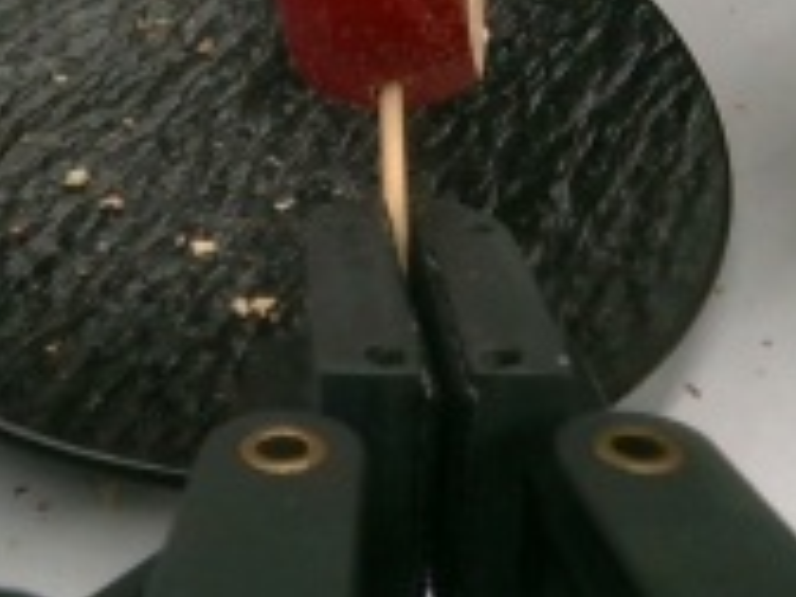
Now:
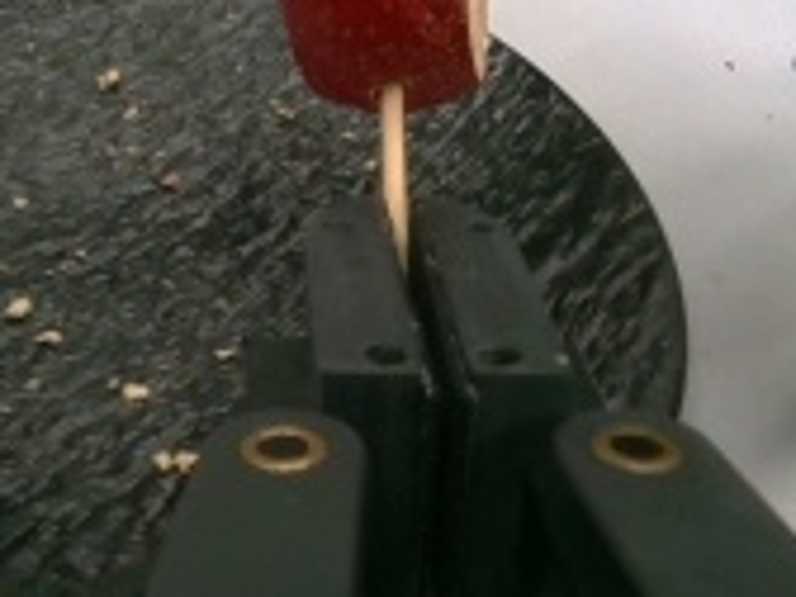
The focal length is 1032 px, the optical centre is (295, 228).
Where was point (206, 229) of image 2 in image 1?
[246, 92]
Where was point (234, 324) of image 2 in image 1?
[288, 178]
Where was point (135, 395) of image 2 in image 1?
[203, 250]
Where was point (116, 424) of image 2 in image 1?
[189, 277]
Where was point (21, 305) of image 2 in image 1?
[78, 175]
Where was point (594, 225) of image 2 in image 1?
[625, 58]
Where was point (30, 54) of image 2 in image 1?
out of view
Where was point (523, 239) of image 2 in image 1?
[557, 79]
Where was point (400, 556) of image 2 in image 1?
on the gripper
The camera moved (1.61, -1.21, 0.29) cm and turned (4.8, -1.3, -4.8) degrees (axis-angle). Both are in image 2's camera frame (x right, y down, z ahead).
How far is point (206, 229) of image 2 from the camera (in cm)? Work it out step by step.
Match in image 1: (246, 92)
Lens distortion: small
Corrected for the turn = (246, 92) rotated by (-4.8, 1.3, 4.8) degrees = (278, 177)
Parallax in x = 278 - 206 = 72 px
Pixels from centre = 278 - 295 = -17 px
Depth = (focal length * move right - pixels from centre * move ahead) / parallax = (1032 * 1.61 - (-17) * 0.29) / 72 = (1661.52 - (-4.93)) / 72 = 1666.45 / 72 = 23.1 cm
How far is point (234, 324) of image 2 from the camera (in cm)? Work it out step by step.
Match in image 1: (288, 178)
Lens distortion: small
Corrected for the turn = (288, 178) rotated by (-4.8, 1.3, 4.8) degrees = (312, 265)
Parallax in x = 312 - 234 = 78 px
Pixels from centre = 312 - 295 = 17 px
Depth = (focal length * move right - pixels from centre * move ahead) / parallax = (1032 * 1.61 - 17 * 0.29) / 78 = (1661.52 - 4.93) / 78 = 1656.59 / 78 = 21.2 cm
